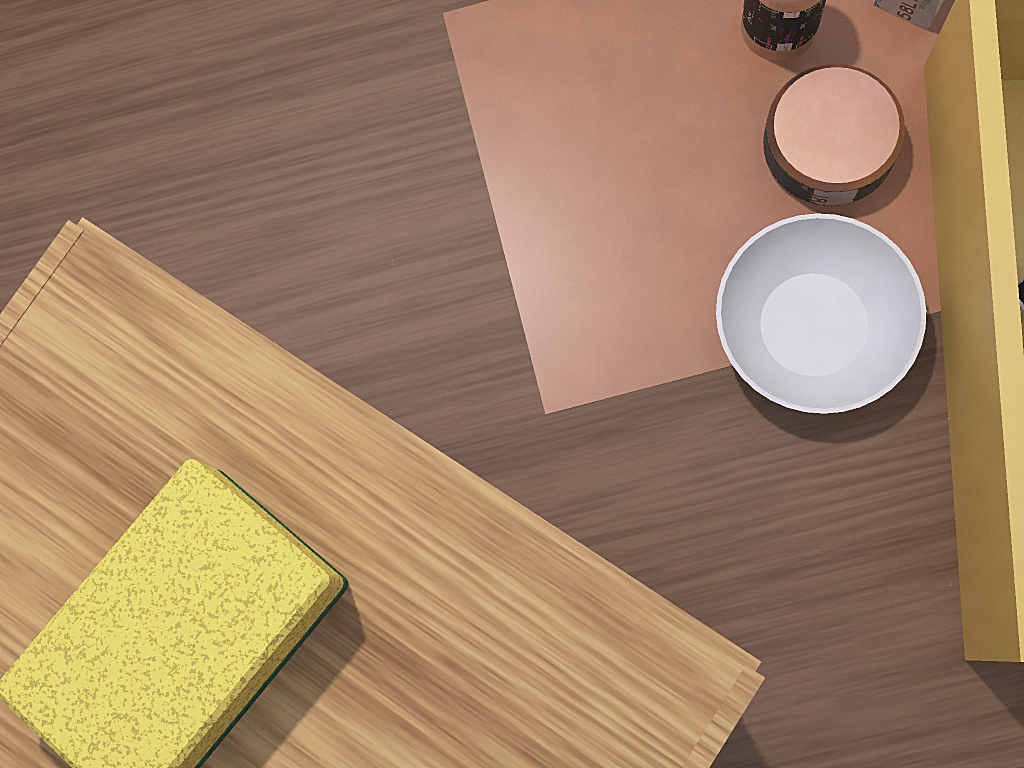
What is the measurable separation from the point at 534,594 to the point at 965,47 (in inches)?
19.26

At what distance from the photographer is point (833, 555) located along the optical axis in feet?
2.624

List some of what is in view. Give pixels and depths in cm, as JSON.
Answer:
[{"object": "bowl", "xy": [821, 313], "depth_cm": 82.5}]

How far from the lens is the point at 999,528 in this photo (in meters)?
0.697

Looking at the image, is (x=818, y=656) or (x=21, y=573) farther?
(x=818, y=656)

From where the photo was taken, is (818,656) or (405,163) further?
(405,163)

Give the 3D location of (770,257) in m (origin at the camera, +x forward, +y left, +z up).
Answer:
(0.823, -0.163, 0.080)

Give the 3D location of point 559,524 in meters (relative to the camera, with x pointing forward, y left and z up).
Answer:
(0.821, -0.030, -0.088)

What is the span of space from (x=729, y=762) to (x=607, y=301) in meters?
0.295

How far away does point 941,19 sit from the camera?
860mm

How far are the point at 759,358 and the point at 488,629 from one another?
1.455ft

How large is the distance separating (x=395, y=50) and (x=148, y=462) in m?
0.526

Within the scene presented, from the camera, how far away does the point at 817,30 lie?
0.856m

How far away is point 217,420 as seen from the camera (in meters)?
0.438

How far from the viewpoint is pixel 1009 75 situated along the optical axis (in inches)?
32.95

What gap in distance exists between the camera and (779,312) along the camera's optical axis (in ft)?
2.718

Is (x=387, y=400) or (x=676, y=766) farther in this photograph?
(x=387, y=400)

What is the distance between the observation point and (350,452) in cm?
43.1
